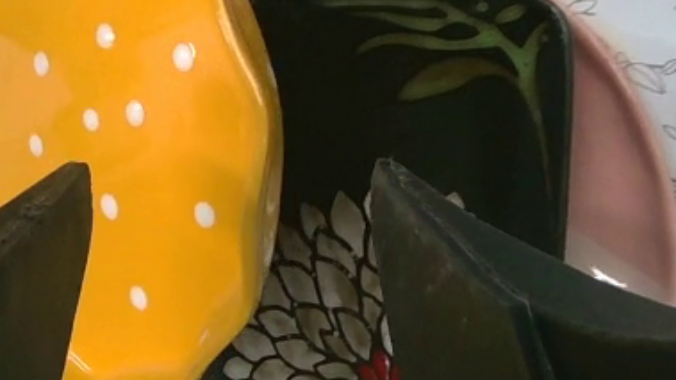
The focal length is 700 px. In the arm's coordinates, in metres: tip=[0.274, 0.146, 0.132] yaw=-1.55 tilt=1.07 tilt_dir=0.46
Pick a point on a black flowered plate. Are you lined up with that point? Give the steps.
Black flowered plate: pixel (441, 77)
Going straight down, the gripper lands at: (280, 171)
Gap right in the image ≈ 0.008 m
Gap up in the image ≈ 0.025 m
Image right, in the arm's axes = (cos(yaw), sin(yaw)) = (cos(-1.55), sin(-1.55)) = (0.021, -1.000)
Image up, in the arm's axes = (-sin(yaw), cos(yaw)) = (1.000, 0.021)
Move = gap right × image right + gap up × image up = 0.008 × (0.021, -1.000) + 0.025 × (1.000, 0.021) = (0.025, -0.007) m
Target = tip + move = (0.274, 0.146) + (0.025, -0.007) = (0.299, 0.139) m
Distance to move = √(0.025² + (-0.007)²) = 0.026 m
Lined up (within 0.02 m)? 0.026 ≥ 0.02, so no
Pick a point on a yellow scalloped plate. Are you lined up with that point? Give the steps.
Yellow scalloped plate: pixel (100, 43)
Going straight down, the gripper lands at: (280, 171)
Gap right in the image ≈ -0.076 m
Gap up in the image ≈ 0.036 m
Image right, in the arm's axes = (cos(yaw), sin(yaw)) = (cos(-1.55), sin(-1.55)) = (0.021, -1.000)
Image up, in the arm's axes = (-sin(yaw), cos(yaw)) = (1.000, 0.021)
Move = gap right × image right + gap up × image up = -0.076 × (0.021, -1.000) + 0.036 × (1.000, 0.021) = (0.034, 0.077) m
Target = tip + move = (0.274, 0.146) + (0.034, 0.077) = (0.308, 0.223) m
Distance to move = √(0.034² + 0.077²) = 0.084 m
Lined up (within 0.02 m)? 0.084 ≥ 0.02, so no
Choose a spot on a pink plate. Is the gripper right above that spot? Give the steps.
Pink plate: pixel (623, 231)
Going straight down, the gripper lands at: (280, 171)
Gap right in the image ≈ 0.056 m
Gap up in the image ≈ -0.020 m
Image right, in the arm's axes = (cos(yaw), sin(yaw)) = (cos(-1.55), sin(-1.55)) = (0.021, -1.000)
Image up, in the arm's axes = (-sin(yaw), cos(yaw)) = (1.000, 0.021)
Move = gap right × image right + gap up × image up = 0.056 × (0.021, -1.000) + (-0.020) × (1.000, 0.021) = (-0.019, -0.056) m
Target = tip + move = (0.274, 0.146) + (-0.019, -0.056) = (0.255, 0.090) m
Distance to move = √((-0.019)² + (-0.056)²) = 0.059 m
Lined up (within 0.02 m)? 0.059 ≥ 0.02, so no
